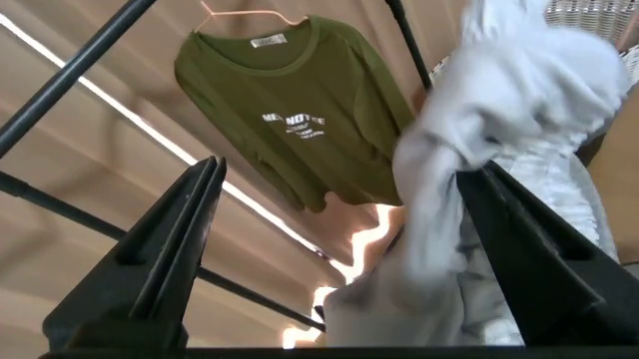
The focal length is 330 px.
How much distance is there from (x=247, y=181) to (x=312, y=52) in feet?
1.425

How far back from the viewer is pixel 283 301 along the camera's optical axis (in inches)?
45.95

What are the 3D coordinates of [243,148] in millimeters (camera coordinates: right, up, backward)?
(-184, 78, -837)

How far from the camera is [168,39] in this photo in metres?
0.658

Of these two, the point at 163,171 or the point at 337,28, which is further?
the point at 163,171

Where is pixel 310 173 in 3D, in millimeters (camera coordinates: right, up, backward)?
(-16, 15, -889)

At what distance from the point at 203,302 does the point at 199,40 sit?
75.6cm

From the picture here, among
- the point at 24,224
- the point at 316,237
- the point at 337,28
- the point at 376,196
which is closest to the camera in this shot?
the point at 337,28

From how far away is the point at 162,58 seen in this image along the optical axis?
67.4 centimetres

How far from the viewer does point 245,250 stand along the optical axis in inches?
40.25

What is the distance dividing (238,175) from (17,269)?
18.29 inches

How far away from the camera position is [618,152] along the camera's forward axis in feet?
3.182

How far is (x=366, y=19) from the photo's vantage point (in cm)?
96.4

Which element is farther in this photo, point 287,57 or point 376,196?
point 376,196

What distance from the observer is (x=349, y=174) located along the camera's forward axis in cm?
80.5

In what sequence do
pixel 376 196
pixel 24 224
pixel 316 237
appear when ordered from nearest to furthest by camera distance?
pixel 24 224 → pixel 376 196 → pixel 316 237

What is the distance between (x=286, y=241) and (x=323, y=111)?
53.7cm

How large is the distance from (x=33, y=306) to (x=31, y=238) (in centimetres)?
14.2

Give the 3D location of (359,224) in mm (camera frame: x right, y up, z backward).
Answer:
(173, -182, -1301)

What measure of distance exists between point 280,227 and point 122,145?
19.40 inches

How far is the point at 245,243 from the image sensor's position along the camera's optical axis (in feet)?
3.291

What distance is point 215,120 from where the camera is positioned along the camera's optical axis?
0.762m

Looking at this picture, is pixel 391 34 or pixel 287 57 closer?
pixel 287 57
